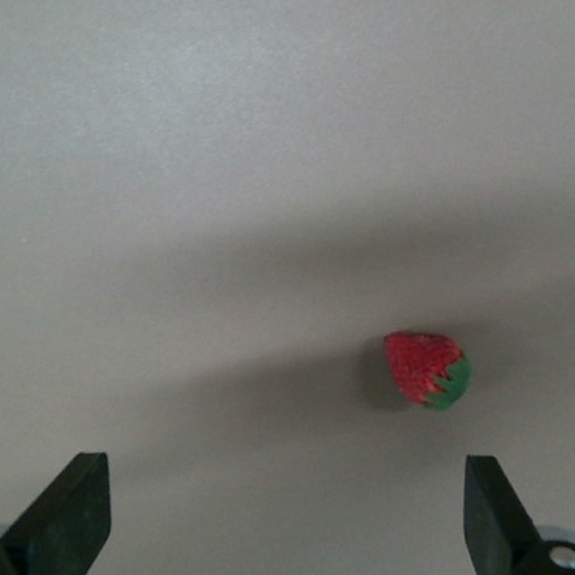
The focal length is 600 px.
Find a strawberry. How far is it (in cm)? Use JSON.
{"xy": [431, 369], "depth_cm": 23.8}
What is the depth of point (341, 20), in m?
0.246
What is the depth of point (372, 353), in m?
0.267
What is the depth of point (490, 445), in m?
0.277
